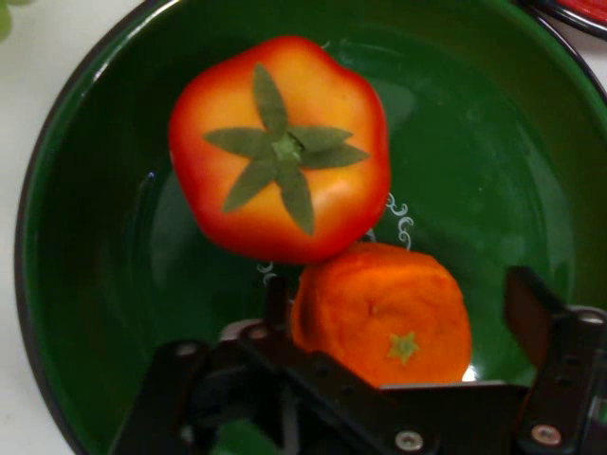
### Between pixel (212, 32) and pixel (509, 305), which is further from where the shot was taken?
pixel (212, 32)

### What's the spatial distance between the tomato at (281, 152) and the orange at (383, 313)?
0.059 m

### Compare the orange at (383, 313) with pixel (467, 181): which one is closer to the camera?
the orange at (383, 313)

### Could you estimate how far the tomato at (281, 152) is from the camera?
0.167 m

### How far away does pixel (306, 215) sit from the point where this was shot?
0.170 m

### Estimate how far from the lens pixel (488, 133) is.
0.227 m

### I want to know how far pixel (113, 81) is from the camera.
0.193 m

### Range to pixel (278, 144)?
0.167 m

